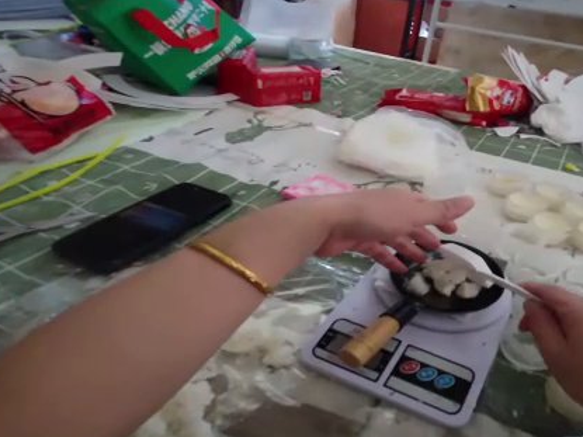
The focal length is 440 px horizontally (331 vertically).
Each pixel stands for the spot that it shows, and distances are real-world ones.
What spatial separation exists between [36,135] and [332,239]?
51.0 centimetres

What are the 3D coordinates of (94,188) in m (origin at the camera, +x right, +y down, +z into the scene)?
(-0.227, -0.051, 0.597)

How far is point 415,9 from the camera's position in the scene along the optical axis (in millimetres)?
2706

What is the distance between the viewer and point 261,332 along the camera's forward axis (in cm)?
37.8

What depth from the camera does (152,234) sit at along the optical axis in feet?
1.70

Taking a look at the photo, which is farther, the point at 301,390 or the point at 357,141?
the point at 357,141

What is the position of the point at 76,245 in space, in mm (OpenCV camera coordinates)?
(-207, 33, 508)

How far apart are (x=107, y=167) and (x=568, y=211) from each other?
610 millimetres

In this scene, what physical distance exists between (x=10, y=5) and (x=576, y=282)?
3.968 ft

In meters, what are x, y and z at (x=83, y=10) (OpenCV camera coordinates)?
(-0.315, -0.432, 0.748)

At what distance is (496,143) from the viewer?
0.73 m

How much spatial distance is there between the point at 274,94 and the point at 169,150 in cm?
26.4

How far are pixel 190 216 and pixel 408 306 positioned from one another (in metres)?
0.30

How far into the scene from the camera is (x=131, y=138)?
0.72m

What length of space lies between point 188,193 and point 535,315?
0.43 m

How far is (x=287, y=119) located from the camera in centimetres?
79.2

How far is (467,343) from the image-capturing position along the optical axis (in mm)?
351

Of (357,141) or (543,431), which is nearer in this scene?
(543,431)

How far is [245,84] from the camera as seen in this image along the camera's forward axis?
820 millimetres

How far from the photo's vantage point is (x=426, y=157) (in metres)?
0.60
